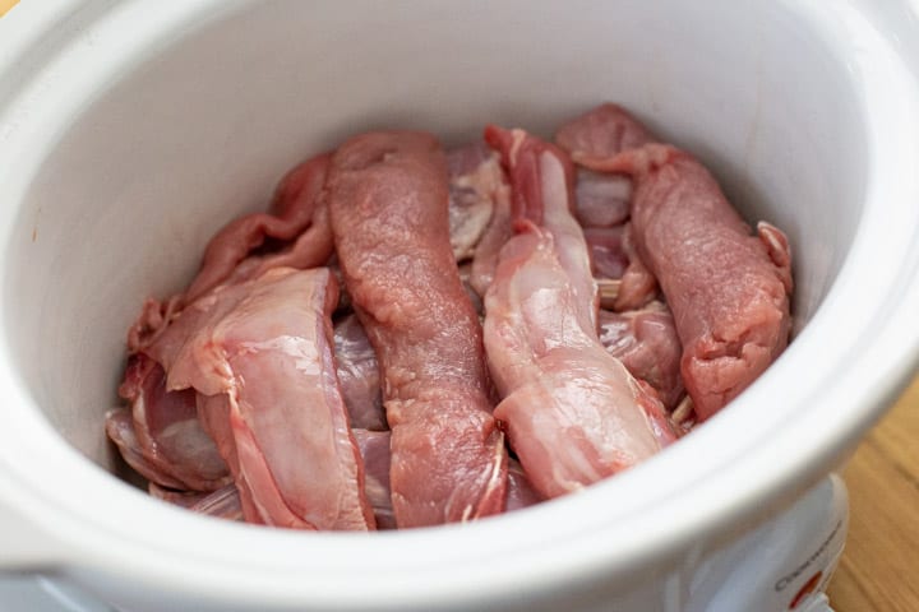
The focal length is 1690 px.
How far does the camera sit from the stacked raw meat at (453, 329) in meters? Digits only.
0.538
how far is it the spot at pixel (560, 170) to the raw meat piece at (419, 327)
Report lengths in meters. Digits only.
0.089
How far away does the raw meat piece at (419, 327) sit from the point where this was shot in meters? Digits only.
0.538
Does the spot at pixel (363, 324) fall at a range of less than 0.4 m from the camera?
No.
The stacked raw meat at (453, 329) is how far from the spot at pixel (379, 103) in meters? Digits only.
0.114
